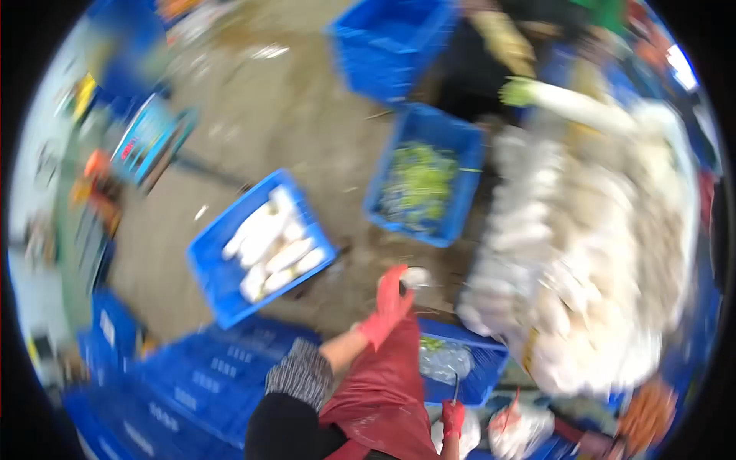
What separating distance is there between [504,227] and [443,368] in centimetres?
84.9

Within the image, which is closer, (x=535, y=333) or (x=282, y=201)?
(x=535, y=333)

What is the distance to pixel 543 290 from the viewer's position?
0.492m

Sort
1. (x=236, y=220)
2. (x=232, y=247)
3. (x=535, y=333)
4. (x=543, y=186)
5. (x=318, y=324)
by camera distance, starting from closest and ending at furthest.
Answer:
(x=535, y=333) < (x=543, y=186) < (x=236, y=220) < (x=232, y=247) < (x=318, y=324)

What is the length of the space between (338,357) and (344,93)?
1.355m

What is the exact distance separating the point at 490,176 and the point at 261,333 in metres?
1.380

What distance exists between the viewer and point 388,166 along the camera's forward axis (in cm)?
117.0

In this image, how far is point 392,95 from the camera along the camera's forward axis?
107.7cm

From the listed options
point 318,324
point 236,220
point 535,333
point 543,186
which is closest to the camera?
point 535,333

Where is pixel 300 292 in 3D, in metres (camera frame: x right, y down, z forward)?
(-0.384, 0.327, 1.254)

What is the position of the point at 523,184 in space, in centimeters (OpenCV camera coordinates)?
(63.7, -20.4, 80.3)

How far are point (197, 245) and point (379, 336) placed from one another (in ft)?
2.797

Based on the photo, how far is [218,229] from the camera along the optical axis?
858mm

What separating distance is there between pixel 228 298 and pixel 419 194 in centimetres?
106.5

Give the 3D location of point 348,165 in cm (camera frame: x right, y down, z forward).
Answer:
(-11.0, -36.9, 123.6)

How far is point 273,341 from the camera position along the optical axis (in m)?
1.013

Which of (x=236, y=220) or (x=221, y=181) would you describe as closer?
(x=236, y=220)

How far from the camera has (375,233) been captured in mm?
1167

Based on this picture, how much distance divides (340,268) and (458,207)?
683 millimetres

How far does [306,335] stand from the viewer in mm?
1236

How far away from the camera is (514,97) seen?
393 millimetres

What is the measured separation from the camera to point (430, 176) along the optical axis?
4.004ft

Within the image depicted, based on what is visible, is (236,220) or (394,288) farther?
(236,220)
